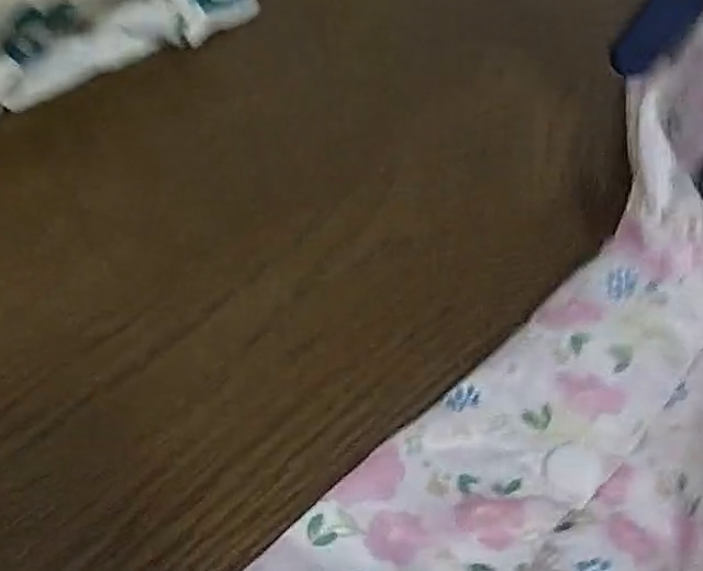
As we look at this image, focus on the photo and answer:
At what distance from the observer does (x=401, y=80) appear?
30.8 centimetres

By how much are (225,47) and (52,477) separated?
7.50 inches

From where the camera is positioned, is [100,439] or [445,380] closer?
[100,439]

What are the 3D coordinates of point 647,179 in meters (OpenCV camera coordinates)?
(0.091, -0.034, 0.240)

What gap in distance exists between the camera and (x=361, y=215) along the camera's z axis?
0.846 feet

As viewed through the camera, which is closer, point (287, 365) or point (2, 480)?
point (2, 480)

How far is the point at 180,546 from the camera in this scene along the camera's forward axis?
18.2 centimetres

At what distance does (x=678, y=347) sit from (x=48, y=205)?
7.72 inches

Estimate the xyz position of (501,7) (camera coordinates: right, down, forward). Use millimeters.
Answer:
(70, -127, 355)

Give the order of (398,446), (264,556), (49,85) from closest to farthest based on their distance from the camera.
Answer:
(264,556) → (398,446) → (49,85)

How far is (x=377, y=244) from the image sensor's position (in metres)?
0.250

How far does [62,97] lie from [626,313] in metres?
0.210

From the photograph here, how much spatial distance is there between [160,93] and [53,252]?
0.084 metres

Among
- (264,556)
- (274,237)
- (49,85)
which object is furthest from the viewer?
(49,85)

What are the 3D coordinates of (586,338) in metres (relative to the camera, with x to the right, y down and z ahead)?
(0.062, 0.013, 0.210)

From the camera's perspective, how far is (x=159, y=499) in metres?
0.190

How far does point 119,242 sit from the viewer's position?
0.797 feet

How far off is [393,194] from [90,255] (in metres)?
0.098

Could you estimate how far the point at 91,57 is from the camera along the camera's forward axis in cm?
29.8

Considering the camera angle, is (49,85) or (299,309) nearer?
(299,309)

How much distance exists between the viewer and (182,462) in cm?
19.6

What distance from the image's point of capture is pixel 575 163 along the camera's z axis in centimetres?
28.7
